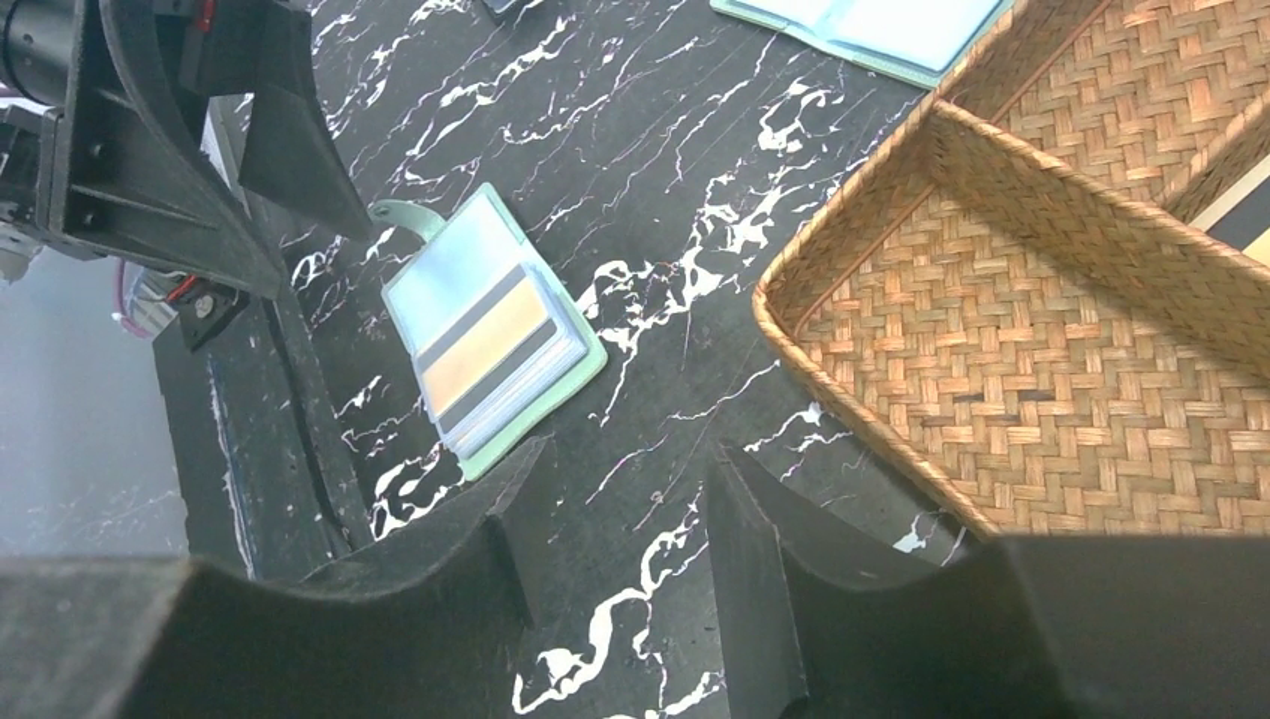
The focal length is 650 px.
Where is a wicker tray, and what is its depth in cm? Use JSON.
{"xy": [1020, 328], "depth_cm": 25.3}
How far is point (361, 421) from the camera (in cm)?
41.3
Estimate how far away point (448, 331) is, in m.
0.376
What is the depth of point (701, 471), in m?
0.299
